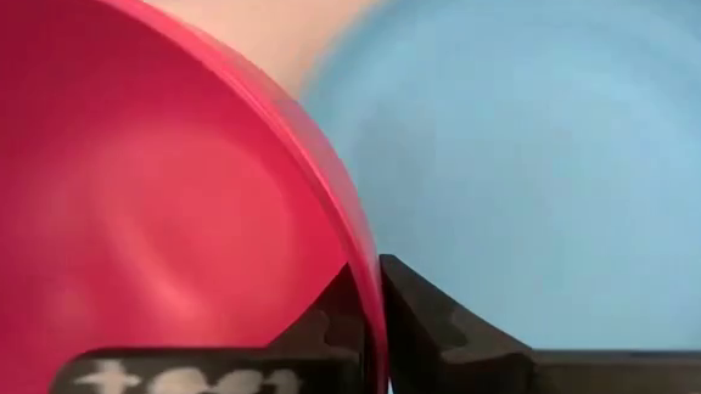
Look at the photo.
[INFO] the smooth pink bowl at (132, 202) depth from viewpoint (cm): 13.5
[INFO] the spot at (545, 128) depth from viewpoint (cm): 20.5
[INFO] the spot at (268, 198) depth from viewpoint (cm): 12.9
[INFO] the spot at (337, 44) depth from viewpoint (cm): 22.2
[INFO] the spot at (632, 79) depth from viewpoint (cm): 20.5
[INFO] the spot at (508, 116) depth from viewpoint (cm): 20.8
